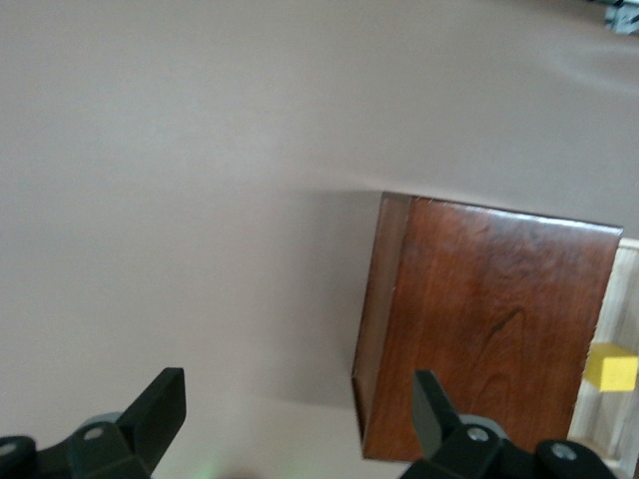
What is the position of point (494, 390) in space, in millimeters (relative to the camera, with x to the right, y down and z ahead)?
(216, 184, 482)

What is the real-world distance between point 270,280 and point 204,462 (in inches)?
15.02

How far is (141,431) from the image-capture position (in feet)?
0.38

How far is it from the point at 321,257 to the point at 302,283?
0.06 m

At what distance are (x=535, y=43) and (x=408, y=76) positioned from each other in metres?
0.21

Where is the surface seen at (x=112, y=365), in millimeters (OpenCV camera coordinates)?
(-385, 224, 704)

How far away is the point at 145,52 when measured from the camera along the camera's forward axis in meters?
0.62

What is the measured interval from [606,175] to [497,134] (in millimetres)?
202

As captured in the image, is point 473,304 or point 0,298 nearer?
point 473,304

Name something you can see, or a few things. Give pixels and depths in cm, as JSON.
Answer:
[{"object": "box", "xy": [479, 319], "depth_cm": 46.8}]

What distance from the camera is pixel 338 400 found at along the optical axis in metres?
0.71

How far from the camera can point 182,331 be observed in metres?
0.69

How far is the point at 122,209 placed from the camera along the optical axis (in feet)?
2.17

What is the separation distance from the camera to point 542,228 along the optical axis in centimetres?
45.1

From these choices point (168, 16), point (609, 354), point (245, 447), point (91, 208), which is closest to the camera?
point (609, 354)

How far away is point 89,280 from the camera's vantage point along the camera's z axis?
2.233ft

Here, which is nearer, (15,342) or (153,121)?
(153,121)

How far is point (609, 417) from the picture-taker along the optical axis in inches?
22.17
